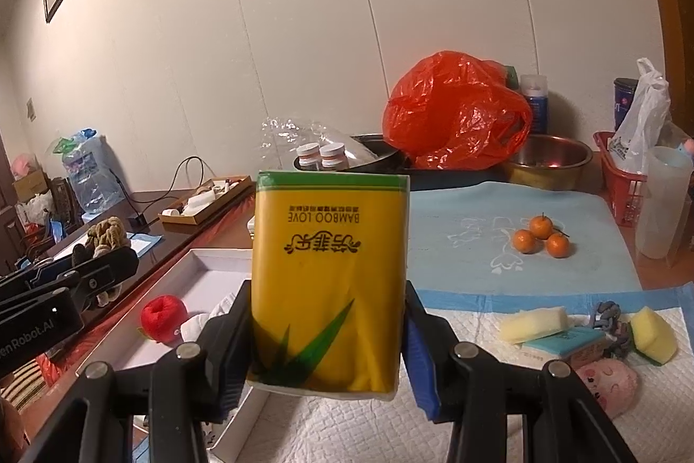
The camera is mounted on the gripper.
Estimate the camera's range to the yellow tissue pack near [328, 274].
It's 9.8 centimeters away.
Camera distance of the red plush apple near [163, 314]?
It's about 37.1 centimeters away.
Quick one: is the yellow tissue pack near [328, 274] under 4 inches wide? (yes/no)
Yes
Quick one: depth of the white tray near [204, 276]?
It's roughly 52.1 centimeters from the lens.
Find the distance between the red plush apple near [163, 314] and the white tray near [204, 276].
Roughly 15.2 centimeters in a straight line.
